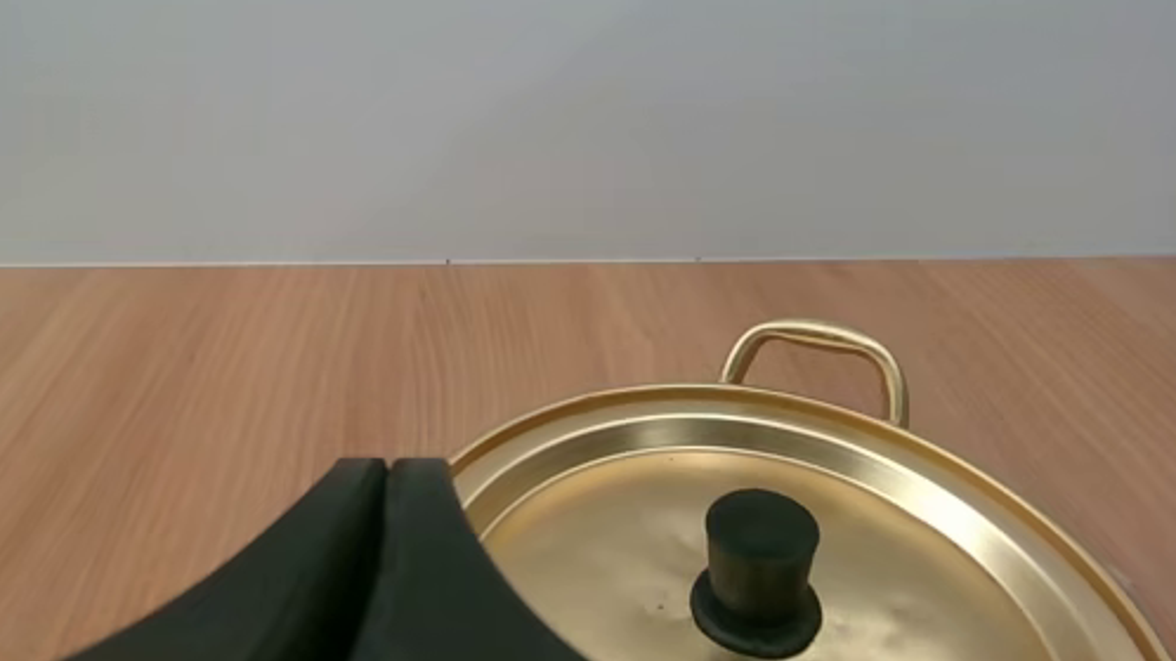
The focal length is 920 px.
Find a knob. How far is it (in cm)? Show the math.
Pixel: (754, 605)
Endpoints: (755, 489), (755, 657)
Span in the image = 657 - 489 = 168 px
Actual span ≈ 3.3 cm
Depth = focal length · actual span / span in the image = 920 · 3.3 / 168 = 18.1 cm
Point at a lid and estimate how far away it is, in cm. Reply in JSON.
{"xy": [891, 648], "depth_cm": 18.9}
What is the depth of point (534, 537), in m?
0.227
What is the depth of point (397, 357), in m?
0.424
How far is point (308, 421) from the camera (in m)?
0.381
